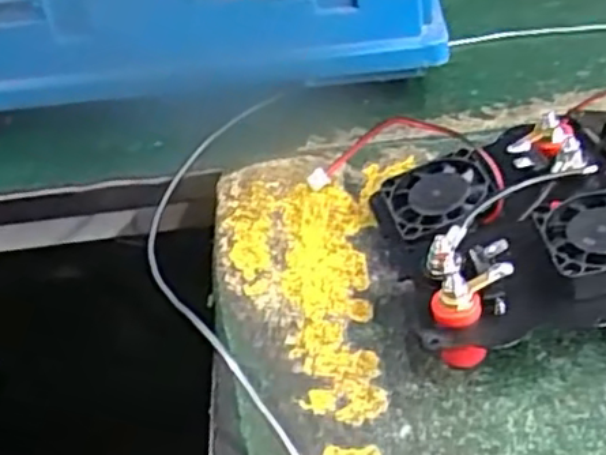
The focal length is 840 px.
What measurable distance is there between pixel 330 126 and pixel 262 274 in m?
0.112

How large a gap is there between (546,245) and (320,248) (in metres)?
0.097

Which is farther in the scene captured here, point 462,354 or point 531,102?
point 531,102

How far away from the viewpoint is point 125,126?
0.441 meters

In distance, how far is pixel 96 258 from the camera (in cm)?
129.3

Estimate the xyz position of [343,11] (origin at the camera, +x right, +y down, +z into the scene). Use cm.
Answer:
(2.0, -10.6, 41.2)

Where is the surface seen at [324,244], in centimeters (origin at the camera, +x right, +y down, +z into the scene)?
(0.9, 0.7, 34.5)

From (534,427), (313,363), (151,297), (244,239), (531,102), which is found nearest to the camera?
(534,427)

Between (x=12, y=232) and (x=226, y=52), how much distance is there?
152mm

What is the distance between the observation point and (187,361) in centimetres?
132.8

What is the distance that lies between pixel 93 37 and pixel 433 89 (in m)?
0.175

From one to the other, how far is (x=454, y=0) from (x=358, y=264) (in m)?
0.246

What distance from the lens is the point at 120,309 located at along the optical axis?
1.326 meters

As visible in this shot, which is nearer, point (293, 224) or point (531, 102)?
point (293, 224)

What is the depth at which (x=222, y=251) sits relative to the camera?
348 mm

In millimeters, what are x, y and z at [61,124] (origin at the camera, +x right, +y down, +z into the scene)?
(-127, -54, 445)

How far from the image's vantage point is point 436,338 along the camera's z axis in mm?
271

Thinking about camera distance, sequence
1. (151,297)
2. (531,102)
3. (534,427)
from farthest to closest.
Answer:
(151,297) → (531,102) → (534,427)

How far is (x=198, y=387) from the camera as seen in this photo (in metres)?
1.329

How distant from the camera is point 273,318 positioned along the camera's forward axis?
1.031 ft

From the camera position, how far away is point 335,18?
0.416m

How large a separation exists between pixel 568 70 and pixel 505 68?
32 mm

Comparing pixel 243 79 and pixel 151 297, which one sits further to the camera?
pixel 151 297
